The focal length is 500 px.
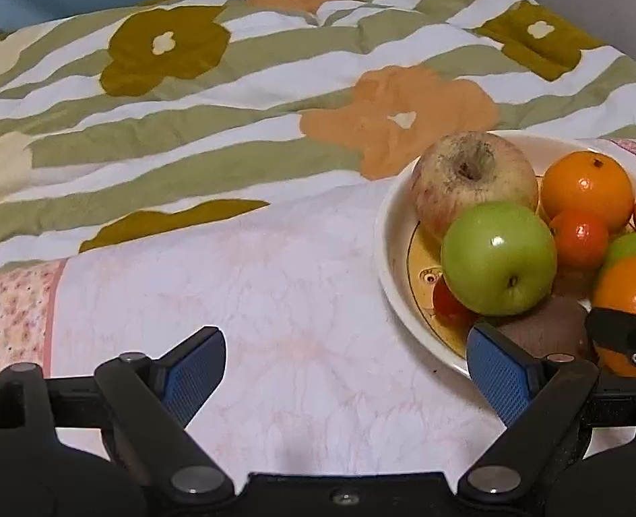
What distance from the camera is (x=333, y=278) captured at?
0.988 ft

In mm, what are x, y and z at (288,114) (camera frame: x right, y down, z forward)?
(-44, -206, 706)

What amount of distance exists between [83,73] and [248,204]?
0.52 meters

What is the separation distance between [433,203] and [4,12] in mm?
1457

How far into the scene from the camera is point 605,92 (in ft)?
2.09

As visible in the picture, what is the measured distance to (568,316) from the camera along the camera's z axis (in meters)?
0.22

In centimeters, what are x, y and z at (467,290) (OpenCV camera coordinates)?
(6.5, 1.5, 21.4)

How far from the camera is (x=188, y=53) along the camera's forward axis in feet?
2.61

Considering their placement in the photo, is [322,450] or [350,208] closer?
[322,450]

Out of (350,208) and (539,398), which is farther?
(350,208)

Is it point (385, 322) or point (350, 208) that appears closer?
point (385, 322)

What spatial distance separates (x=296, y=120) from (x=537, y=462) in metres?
0.67

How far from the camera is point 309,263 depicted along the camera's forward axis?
1.016 ft

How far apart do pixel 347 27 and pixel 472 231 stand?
27.46 inches

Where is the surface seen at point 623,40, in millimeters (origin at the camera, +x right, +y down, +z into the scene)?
(696, -489, 914)

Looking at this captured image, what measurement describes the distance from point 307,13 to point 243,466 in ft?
2.90

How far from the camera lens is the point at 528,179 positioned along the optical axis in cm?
25.5

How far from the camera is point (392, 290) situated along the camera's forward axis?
0.25 meters

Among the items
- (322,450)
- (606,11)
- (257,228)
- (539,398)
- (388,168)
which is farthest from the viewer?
(606,11)

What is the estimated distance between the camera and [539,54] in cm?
76.7

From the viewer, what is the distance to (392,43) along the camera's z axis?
2.522 feet

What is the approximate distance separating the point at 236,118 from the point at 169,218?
0.644ft

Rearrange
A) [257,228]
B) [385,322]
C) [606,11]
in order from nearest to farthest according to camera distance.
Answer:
[385,322] → [257,228] → [606,11]
